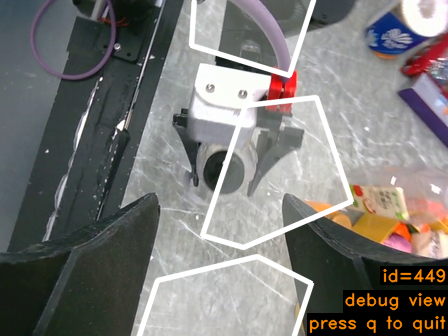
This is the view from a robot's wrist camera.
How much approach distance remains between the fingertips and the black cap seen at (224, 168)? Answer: Approximately 1.7 inches.
